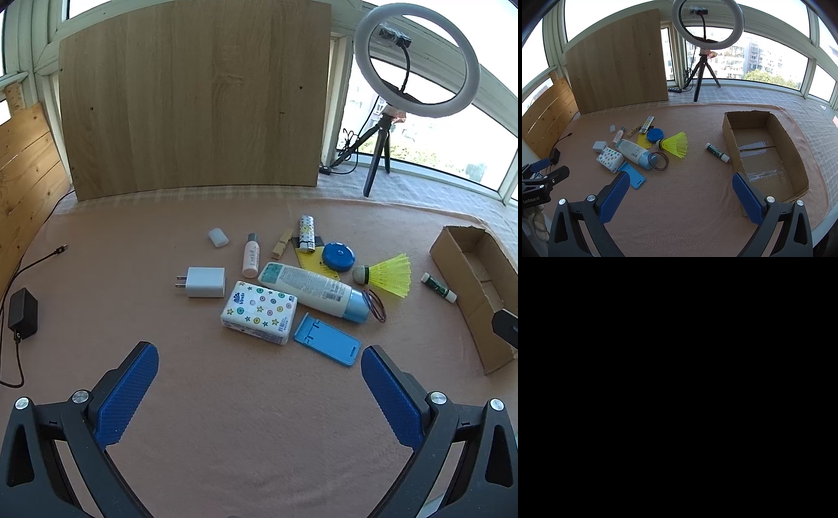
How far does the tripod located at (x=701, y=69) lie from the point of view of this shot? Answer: 16.8 in
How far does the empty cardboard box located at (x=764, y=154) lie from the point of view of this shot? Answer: 10.7 in
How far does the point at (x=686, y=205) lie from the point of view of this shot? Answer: 8.7 in
